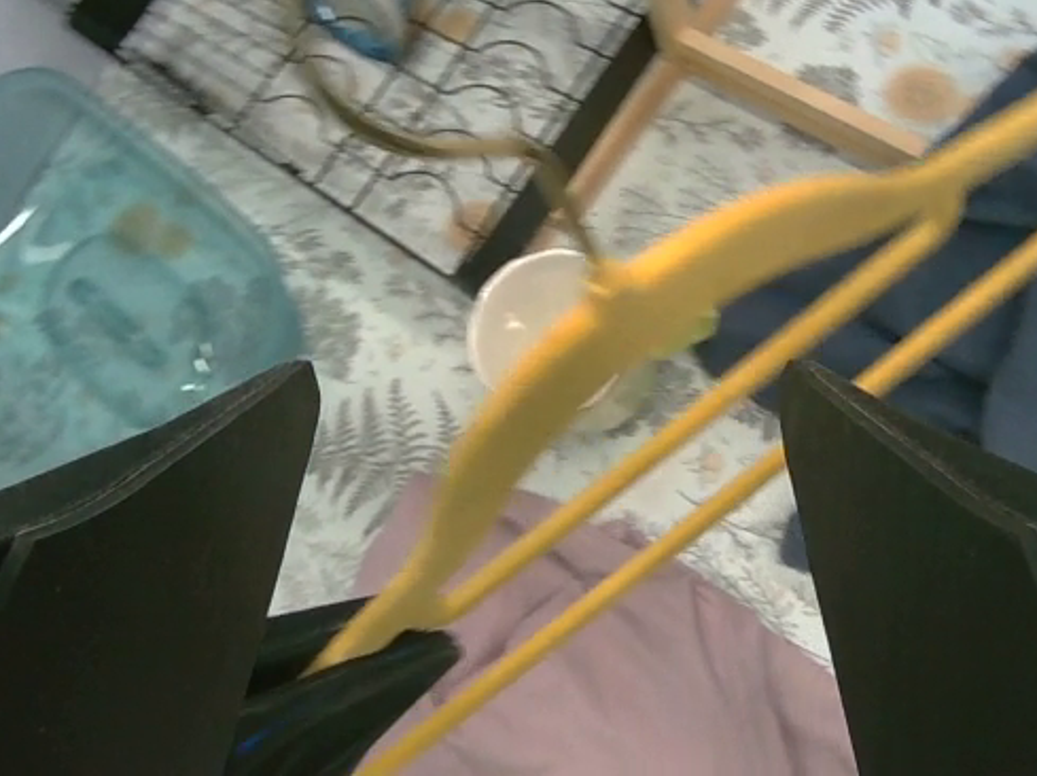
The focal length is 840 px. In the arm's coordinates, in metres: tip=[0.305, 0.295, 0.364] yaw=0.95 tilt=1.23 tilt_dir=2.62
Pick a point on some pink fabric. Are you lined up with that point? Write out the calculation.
Pink fabric: pixel (675, 685)
Spot straight below the gripper: (544, 383)
Offset right in the picture ~ -0.031 m, after correcting for the viewing angle (in raw pixels, the point is right of the landing spot)
Offset up in the picture ~ -0.084 m
Picture right, in the arm's axes = (cos(yaw), sin(yaw)) = (cos(0.95), sin(0.95)) = (0.582, 0.813)
Picture up, in the arm's axes = (-sin(yaw), cos(yaw)) = (-0.813, 0.582)
Move = offset right * picture right + offset up * picture up = -0.031 * (0.582, 0.813) + (-0.084) * (-0.813, 0.582) = (0.050, -0.074) m
New position = tip + move = (0.305, 0.295) + (0.050, -0.074) = (0.355, 0.221) m
Length of the move = sqrt(0.050**2 + (-0.074)**2) = 0.089 m
Lined up (within 0.02 m)? 0.089 >= 0.02, so no
